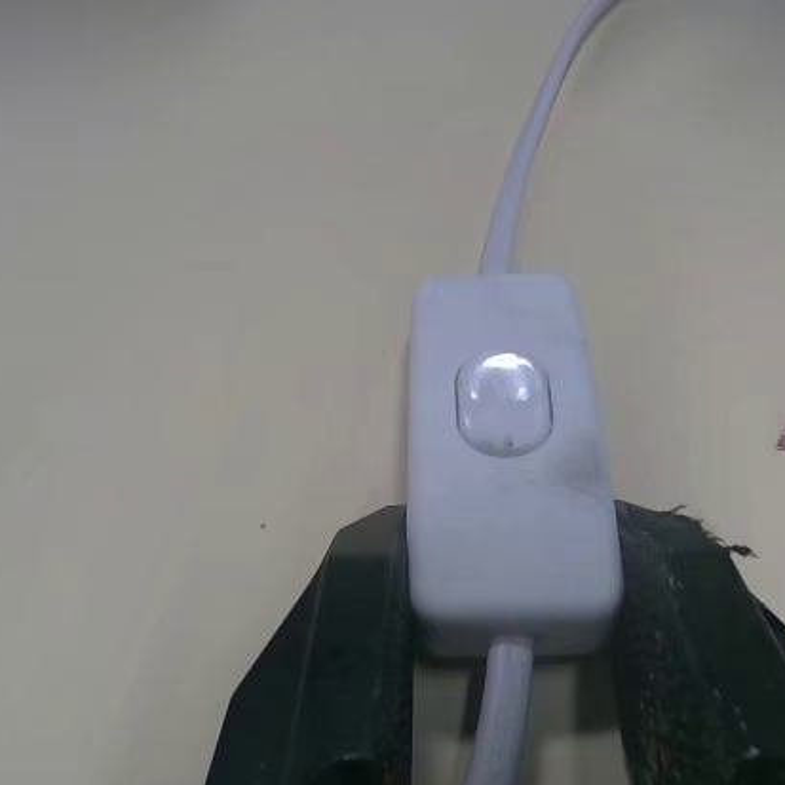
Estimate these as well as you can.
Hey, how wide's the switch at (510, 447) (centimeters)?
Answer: 1.1cm
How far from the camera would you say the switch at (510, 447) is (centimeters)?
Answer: 8.3cm
